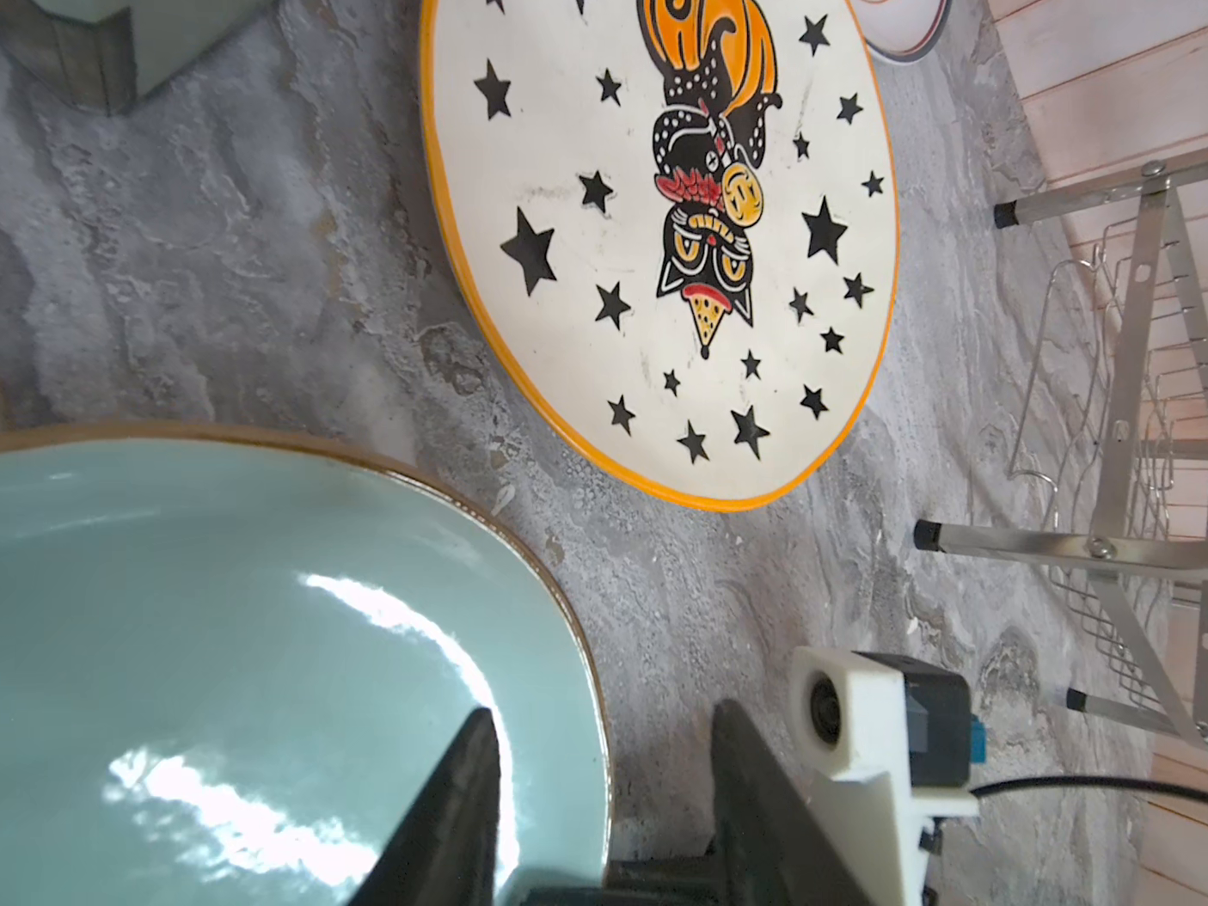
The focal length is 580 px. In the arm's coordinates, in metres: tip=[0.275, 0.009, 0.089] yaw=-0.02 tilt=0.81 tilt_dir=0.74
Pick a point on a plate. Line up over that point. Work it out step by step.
Plate: at (154, 650)
Spot straight below the gripper: (452, 642)
Offset right in the image ≈ -0.058 m
Offset up in the image ≈ 0.010 m
Image right, in the arm's axes = (cos(yaw), sin(yaw)) = (cos(-0.02), sin(-0.02)) = (1.000, -0.020)
Image up, in the arm's axes = (-sin(yaw), cos(yaw)) = (0.020, 1.000)
Move = offset right × image right + offset up × image up = -0.058 × (1.000, -0.020) + 0.010 × (0.020, 1.000) = (-0.058, 0.011) m
Goal = tip + move = (0.275, 0.009) + (-0.058, 0.011) = (0.217, 0.020) m
Distance to move = √((-0.058)² + 0.011²) = 0.059 m
Lined up before moving (within 0.02 m)? 0.059 ≥ 0.02, so no
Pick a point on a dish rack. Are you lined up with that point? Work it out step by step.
Dish rack: at (1112, 560)
Spot straight below the gripper: (452, 642)
Offset right in the image ≈ 0.280 m
Offset up in the image ≈ -0.004 m
Image right, in the arm's axes = (cos(yaw), sin(yaw)) = (cos(-0.02), sin(-0.02)) = (1.000, -0.020)
Image up, in the arm's axes = (-sin(yaw), cos(yaw)) = (0.020, 1.000)
Move = offset right × image right + offset up × image up = 0.280 × (1.000, -0.020) + (-0.004) × (0.020, 1.000) = (0.280, -0.010) m
Goal = tip + move = (0.275, 0.009) + (0.280, -0.010) = (0.555, -0.001) m
Distance to move = √(0.280² + (-0.010)²) = 0.280 m
Lined up (within 0.02 m)? 0.280 ≥ 0.02, so no
